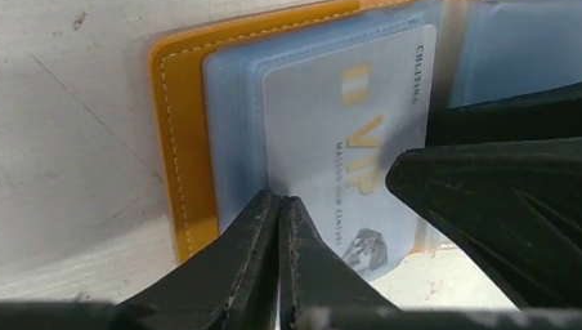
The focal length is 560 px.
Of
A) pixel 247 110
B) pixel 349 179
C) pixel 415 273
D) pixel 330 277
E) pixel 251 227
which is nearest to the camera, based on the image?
pixel 330 277

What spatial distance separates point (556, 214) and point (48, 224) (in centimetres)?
12.4

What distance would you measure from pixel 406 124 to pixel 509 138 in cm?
3.2

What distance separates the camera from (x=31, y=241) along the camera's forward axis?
0.14m

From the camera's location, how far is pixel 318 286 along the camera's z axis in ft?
0.28

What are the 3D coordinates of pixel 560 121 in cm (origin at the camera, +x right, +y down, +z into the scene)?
(7.7, -1.2, 15.6)

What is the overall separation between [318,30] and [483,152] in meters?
0.05

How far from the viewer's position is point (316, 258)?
97 millimetres

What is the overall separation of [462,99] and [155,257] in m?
0.10

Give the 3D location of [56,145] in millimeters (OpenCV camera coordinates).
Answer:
(-54, -5, 129)

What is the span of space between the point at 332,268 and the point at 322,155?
64mm

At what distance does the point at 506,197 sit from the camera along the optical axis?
0.14 meters

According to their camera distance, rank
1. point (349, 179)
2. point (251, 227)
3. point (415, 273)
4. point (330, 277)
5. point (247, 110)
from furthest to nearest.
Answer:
point (415, 273)
point (349, 179)
point (247, 110)
point (251, 227)
point (330, 277)

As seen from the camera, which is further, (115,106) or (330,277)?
(115,106)

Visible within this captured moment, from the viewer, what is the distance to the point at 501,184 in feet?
0.46

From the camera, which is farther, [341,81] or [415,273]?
[415,273]

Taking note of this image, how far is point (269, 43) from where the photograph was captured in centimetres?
13.7

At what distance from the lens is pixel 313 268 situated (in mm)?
93

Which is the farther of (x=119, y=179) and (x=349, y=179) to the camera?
(x=349, y=179)

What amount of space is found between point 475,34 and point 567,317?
145mm

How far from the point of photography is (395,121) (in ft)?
0.53

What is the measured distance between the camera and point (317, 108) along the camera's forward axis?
0.478ft

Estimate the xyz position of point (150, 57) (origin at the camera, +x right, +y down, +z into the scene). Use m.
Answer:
(-0.033, -0.025, 0.129)
